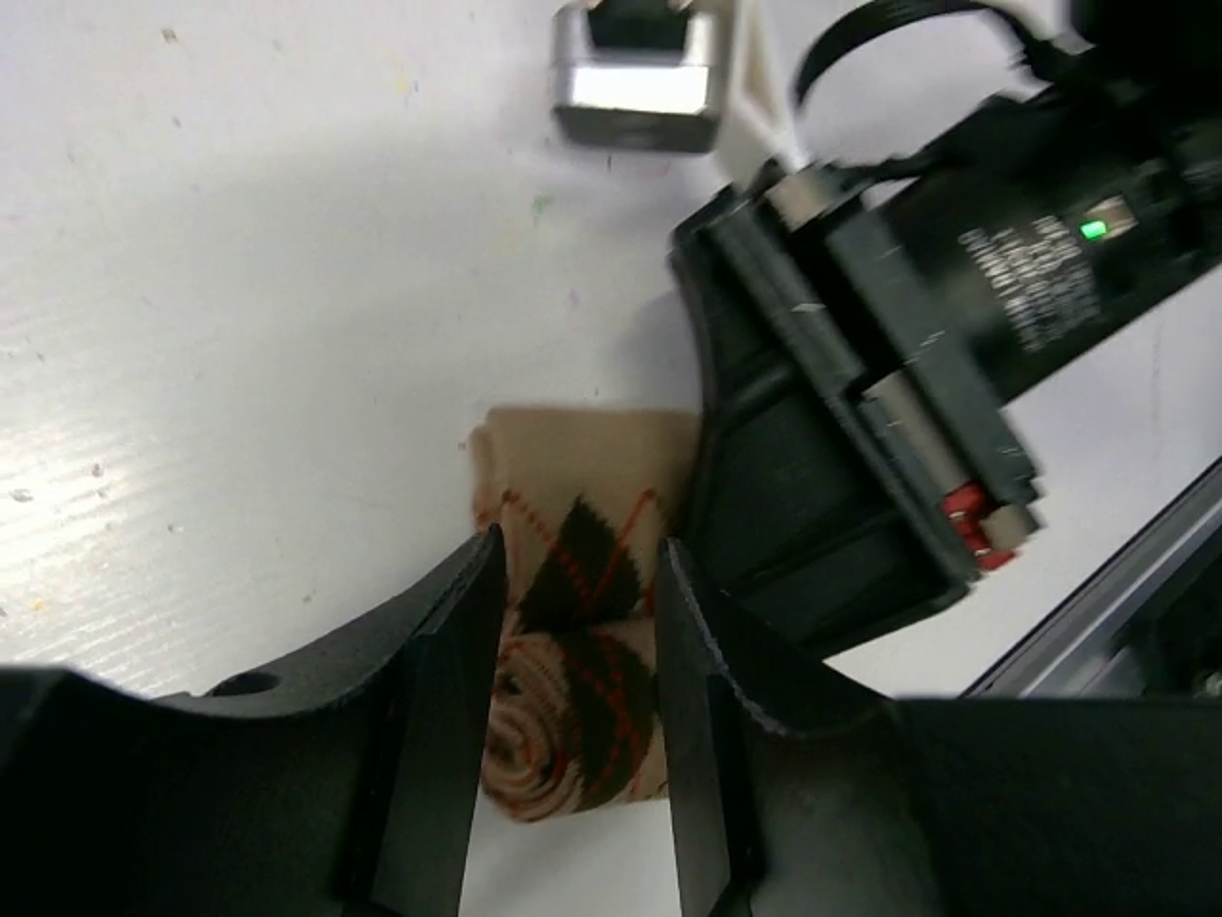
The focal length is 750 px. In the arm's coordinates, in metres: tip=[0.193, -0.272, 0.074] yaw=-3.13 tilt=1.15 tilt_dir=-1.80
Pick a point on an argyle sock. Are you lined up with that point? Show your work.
Argyle sock: pixel (579, 486)
Spot straight below the gripper: (522, 562)
Gap right in the image: about 0.015 m
Gap up in the image: about 0.020 m
Image right, in the arm's axes = (cos(yaw), sin(yaw)) = (cos(-3.13), sin(-3.13)) = (-1.000, -0.012)
Image up, in the arm's axes = (-sin(yaw), cos(yaw)) = (0.012, -1.000)
Move = gap right * image right + gap up * image up = 0.015 * (-1.000, -0.012) + 0.020 * (0.012, -1.000) = (-0.015, -0.020) m
Target = tip + move = (0.193, -0.272) + (-0.015, -0.020) = (0.178, -0.292) m
Distance to move = sqrt((-0.015)^2 + (-0.020)^2) = 0.025 m
Lined up (within 0.02 m)? 0.025 >= 0.02, so no
